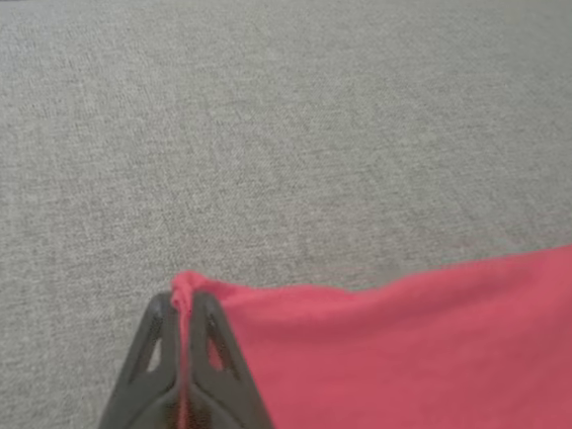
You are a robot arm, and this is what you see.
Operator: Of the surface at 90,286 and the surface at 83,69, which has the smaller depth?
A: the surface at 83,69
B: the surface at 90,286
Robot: B
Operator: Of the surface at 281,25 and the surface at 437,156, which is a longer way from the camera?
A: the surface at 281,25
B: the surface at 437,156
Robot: A
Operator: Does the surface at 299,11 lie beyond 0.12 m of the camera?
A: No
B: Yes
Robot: B
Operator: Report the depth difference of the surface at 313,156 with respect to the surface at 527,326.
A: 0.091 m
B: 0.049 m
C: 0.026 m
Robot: C
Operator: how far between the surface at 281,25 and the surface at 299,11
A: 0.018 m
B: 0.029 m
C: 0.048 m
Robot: A
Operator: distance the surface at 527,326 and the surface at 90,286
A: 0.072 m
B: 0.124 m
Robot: B
